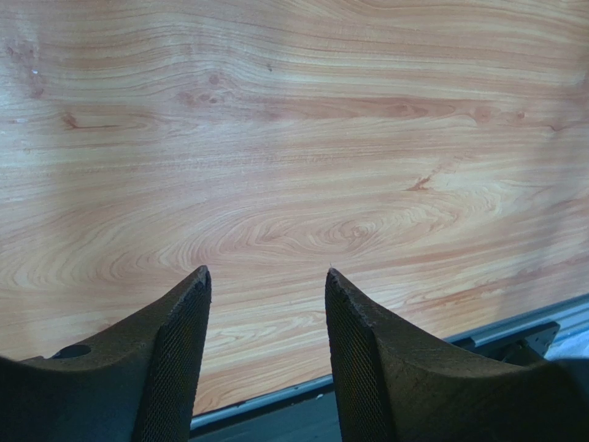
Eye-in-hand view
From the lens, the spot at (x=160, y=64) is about 20.4 cm away.
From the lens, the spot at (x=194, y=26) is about 20.3 cm away.
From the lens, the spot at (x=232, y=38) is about 21.5 cm away.
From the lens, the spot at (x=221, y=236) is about 27.0 cm away.
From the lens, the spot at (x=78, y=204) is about 21.5 cm away.
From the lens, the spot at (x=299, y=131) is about 26.1 cm away.
